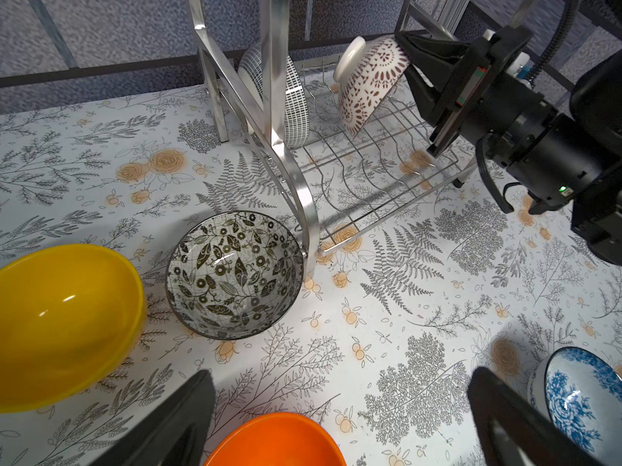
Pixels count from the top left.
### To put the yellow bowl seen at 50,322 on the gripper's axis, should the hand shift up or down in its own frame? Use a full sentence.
To aim directly at the yellow bowl seen at 50,322, the end effector must shift, in its own frame, down.

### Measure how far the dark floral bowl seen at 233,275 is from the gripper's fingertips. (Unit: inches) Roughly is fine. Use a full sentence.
The dark floral bowl seen at 233,275 is located 9 in from the end effector's fingertips.

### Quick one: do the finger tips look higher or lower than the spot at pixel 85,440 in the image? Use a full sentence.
In the image, the finger tips appear higher than the spot at pixel 85,440.

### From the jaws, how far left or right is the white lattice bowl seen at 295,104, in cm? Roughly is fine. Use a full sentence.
In the left-right direction, the white lattice bowl seen at 295,104 is displaced from the claw by 5 cm to the left.

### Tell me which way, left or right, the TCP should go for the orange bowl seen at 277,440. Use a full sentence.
To reach the orange bowl seen at 277,440, the hand has to go left.

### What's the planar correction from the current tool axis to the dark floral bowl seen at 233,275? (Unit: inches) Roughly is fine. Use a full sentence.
Aligning the claw with the dark floral bowl seen at 233,275 in gripper coordinates takes 4 in to the left and 3 in down.

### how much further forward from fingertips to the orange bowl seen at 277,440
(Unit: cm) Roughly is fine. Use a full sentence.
Moving straight along its axis, the tool tip reaches the level of the orange bowl seen at 277,440 after 5 cm.

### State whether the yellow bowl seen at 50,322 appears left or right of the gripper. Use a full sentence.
Aligning the TCP with the yellow bowl seen at 50,322 requires a shift to the left.

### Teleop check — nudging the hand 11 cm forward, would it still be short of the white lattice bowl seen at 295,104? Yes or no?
yes

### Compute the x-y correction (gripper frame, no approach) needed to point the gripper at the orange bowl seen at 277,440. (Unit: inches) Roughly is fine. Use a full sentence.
The in-plane displacement from the gripper axis to the orange bowl seen at 277,440 amounts to 2 in to the left and 6 in down.

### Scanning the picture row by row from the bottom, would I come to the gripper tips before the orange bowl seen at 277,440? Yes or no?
No.

